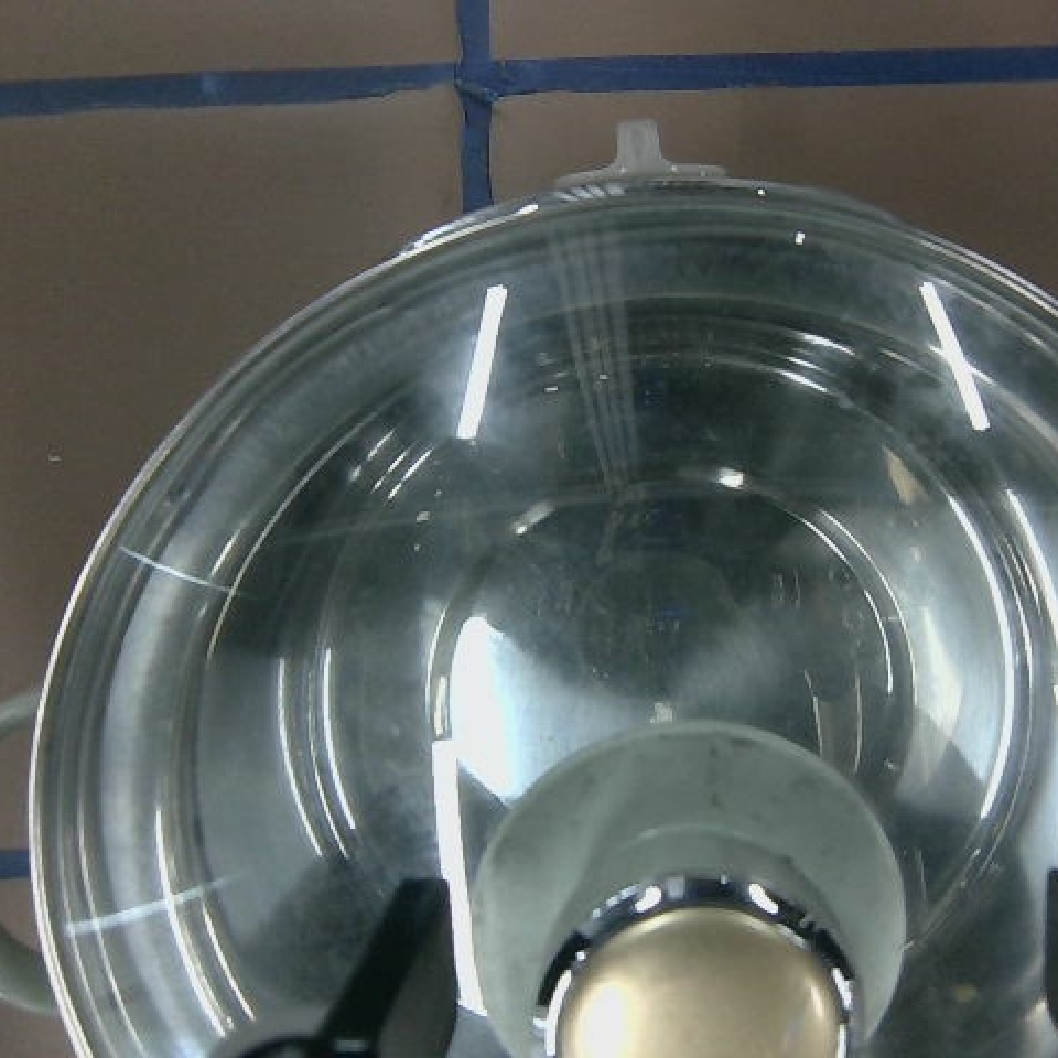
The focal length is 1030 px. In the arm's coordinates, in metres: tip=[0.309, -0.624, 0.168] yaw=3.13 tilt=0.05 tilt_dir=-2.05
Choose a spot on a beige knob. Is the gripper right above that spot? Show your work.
Beige knob: at (699, 981)
Where the gripper would land: (743, 898)
Error right in the picture ≈ -0.008 m
Error up in the picture ≈ 0.000 m
Picture right, in the arm's axes = (cos(yaw), sin(yaw)) = (cos(3.13), sin(3.13)) = (-1.000, 0.012)
Picture up, in the arm's axes = (-sin(yaw), cos(yaw)) = (-0.012, -1.000)
Move = error right · picture right + error up · picture up = -0.008 · (-1.000, 0.012) + 0.000 · (-0.012, -1.000) = (0.008, 0.000) m
New position = tip + move = (0.309, -0.624) + (0.008, 0.000) = (0.317, -0.624) m
Distance to move = √(0.008² + 0.000²) = 0.008 m
Lined up (within 0.02 m)? 0.008 < 0.02, so yes
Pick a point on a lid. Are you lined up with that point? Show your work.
Lid: at (1008, 616)
Where the gripper would land: (743, 898)
Error right in the picture ≈ 0.068 m
Error up in the picture ≈ 0.032 m
Picture right, in the arm's axes = (cos(yaw), sin(yaw)) = (cos(3.13), sin(3.13)) = (-1.000, 0.012)
Picture up, in the arm's axes = (-sin(yaw), cos(yaw)) = (-0.012, -1.000)
Move = error right · picture right + error up · picture up = 0.068 · (-1.000, 0.012) + 0.032 · (-0.012, -1.000) = (-0.068, -0.031) m
New position = tip + move = (0.309, -0.624) + (-0.068, -0.031) = (0.241, -0.655) m
Distance to move = √((-0.068)² + (-0.031)²) = 0.075 m
Lined up (within 0.02 m)? 0.075 ≥ 0.02, so no
